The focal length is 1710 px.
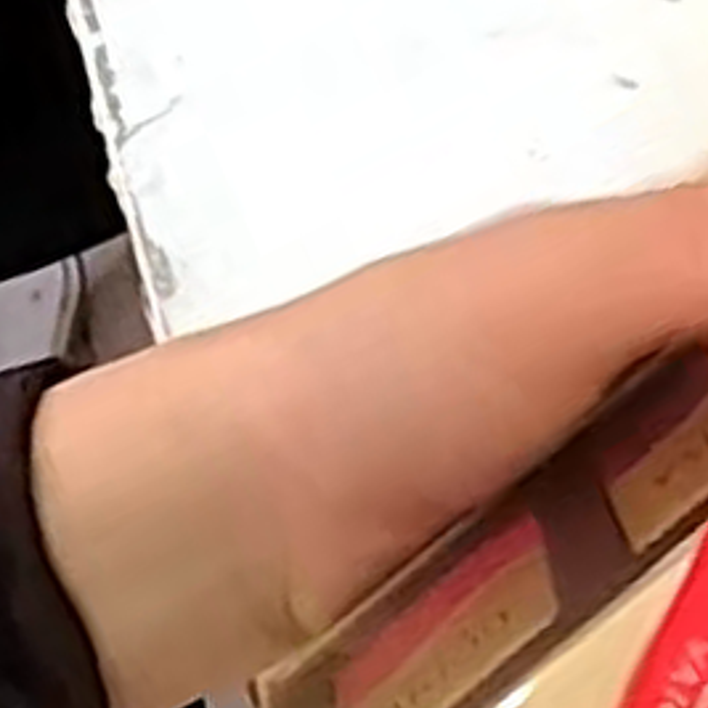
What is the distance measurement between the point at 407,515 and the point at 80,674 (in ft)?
0.206

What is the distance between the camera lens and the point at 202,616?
265 mm

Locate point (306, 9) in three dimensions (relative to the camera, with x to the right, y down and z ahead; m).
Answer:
(-0.013, -0.095, 0.470)

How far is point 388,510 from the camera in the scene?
244 mm

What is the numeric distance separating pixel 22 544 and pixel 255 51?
0.748ft

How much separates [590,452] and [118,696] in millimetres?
88

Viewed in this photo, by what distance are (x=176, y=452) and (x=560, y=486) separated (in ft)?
0.185

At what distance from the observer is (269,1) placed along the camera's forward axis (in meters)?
0.469

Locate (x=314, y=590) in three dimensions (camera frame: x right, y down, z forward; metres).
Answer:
(-0.006, 0.035, 0.256)

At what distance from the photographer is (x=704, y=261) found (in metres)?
0.201

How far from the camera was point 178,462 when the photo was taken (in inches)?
9.96

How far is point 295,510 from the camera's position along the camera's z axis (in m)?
0.249

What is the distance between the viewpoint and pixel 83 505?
10.20 inches

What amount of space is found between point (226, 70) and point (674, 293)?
27.2 cm

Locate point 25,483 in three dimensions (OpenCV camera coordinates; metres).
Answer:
(-0.050, 0.020, 0.264)

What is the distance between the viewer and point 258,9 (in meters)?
0.469

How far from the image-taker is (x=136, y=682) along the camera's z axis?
0.274 metres
